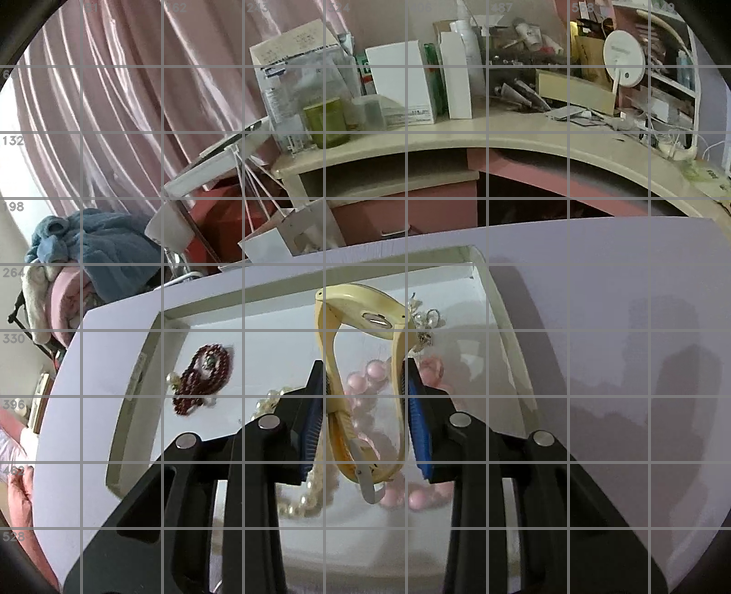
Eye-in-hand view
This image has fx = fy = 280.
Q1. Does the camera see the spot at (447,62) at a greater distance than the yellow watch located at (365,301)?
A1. Yep.

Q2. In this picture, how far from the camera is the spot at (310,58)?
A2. Estimated at 41.0 centimetres.

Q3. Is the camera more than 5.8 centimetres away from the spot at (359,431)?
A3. Yep.

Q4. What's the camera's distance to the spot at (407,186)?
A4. Approximately 52.8 centimetres.

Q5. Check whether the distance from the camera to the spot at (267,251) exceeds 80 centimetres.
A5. Nope.

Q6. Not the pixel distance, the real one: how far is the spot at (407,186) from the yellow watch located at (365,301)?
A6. About 47.3 centimetres apart.

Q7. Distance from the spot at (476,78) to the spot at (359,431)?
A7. Approximately 78.6 centimetres.

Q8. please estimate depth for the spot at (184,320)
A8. 24.0 centimetres from the camera.

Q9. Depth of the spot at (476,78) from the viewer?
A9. About 51.7 centimetres from the camera.

